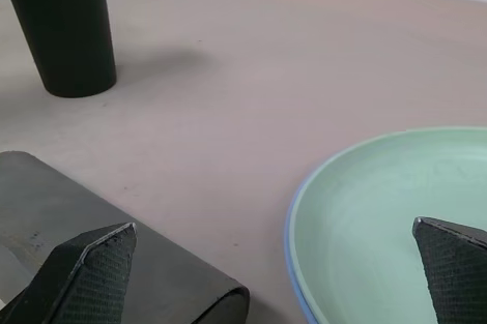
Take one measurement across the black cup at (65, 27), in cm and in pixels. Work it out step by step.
Real span ≈ 6.4 cm
Endpoints: (24, 33), (107, 22)
Span in the image = √((107 − 24)² + (33 − 22)²) = 84 px
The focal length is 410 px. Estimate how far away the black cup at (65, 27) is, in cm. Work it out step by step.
Distance = focal length × real span / span in the image = 410 × 6.4 / 84 = 31.2 cm
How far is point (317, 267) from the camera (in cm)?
17.0
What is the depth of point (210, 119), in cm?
30.5
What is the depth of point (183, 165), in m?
0.257
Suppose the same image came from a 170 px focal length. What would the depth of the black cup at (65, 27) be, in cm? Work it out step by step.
Distance = focal length × real span / span in the image = 170 × 6.4 / 84 = 13.0 cm
